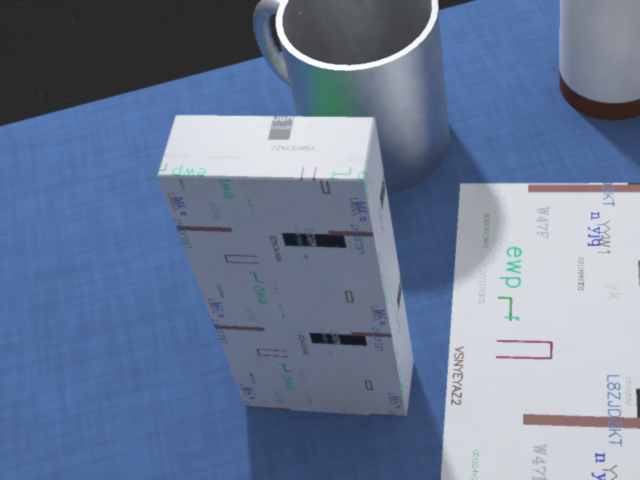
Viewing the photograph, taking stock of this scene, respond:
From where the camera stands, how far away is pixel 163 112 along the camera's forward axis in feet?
2.568

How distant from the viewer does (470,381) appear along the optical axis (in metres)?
0.628

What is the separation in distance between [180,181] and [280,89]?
299mm

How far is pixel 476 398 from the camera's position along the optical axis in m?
0.621

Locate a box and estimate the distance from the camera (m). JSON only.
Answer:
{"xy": [294, 258], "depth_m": 0.523}

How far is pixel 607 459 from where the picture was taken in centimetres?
59.0

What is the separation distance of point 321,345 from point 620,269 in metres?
0.184

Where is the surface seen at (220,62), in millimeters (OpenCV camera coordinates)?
(-158, -281, 1922)

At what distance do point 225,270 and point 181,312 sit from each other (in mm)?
151

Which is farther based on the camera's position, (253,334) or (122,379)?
(122,379)

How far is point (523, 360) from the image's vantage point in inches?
24.83

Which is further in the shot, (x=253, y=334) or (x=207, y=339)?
(x=207, y=339)

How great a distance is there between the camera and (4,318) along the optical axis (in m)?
0.698

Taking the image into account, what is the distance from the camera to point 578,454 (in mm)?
594

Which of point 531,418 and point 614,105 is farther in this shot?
point 614,105

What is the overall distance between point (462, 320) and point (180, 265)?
0.552 ft

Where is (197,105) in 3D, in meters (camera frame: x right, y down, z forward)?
(-0.079, -0.087, 0.782)

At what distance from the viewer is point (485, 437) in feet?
1.991
